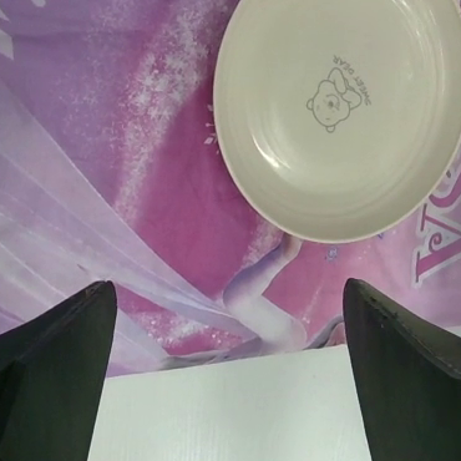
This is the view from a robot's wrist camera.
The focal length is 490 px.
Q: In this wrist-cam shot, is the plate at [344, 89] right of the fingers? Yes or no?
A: Yes
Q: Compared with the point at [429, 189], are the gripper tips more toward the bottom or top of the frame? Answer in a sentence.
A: The gripper tips are nearer the bottom of the frame than the point at [429, 189].
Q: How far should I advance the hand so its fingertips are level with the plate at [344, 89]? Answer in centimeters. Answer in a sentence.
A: In the gripper's forward direction, the gap from the tips to the plate at [344, 89] measures 21.3 centimeters.
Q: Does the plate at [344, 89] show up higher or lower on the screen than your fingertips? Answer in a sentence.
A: The plate at [344, 89] is higher in the frame.
